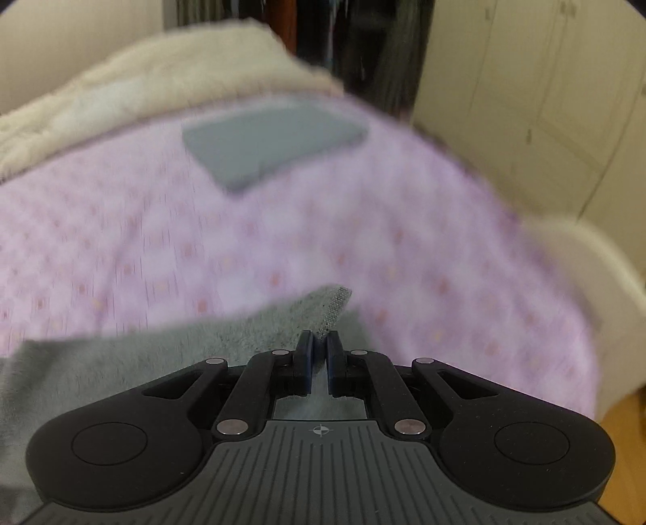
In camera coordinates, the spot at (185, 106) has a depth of 23.5 in.
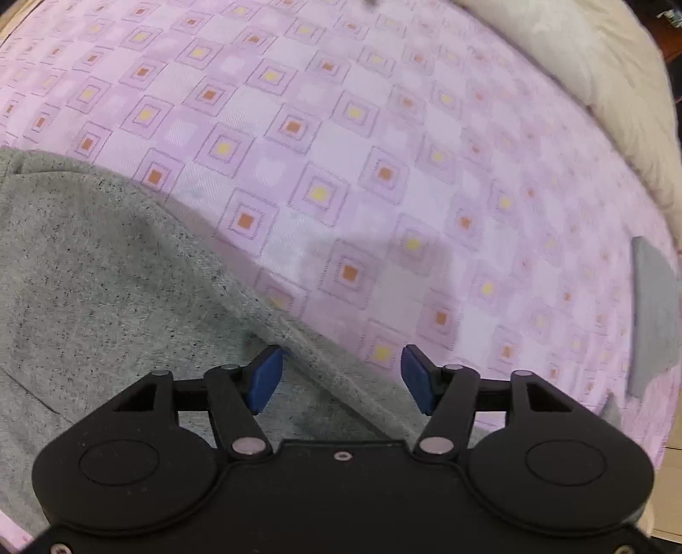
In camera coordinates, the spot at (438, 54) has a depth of 9.9 in.
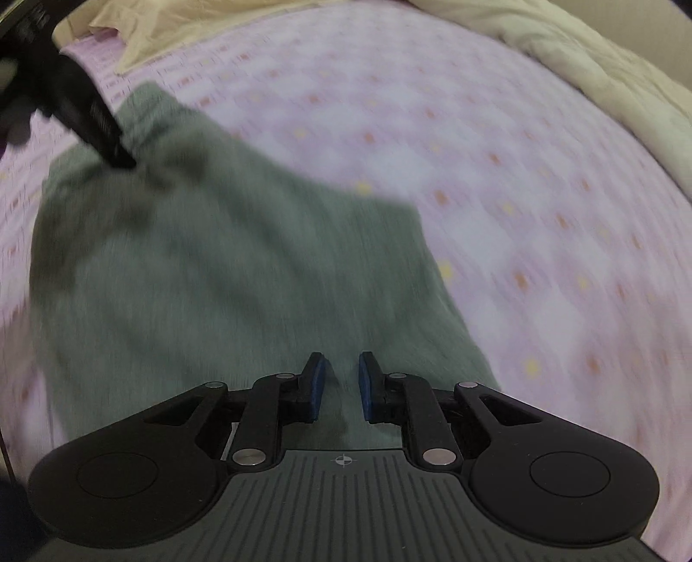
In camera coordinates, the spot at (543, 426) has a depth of 2.4 in.
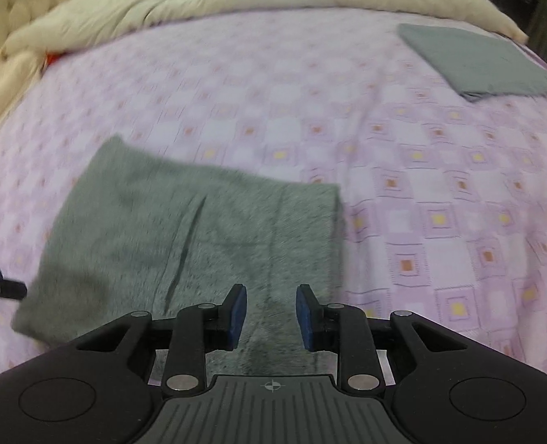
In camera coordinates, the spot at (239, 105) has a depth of 16.8 in.
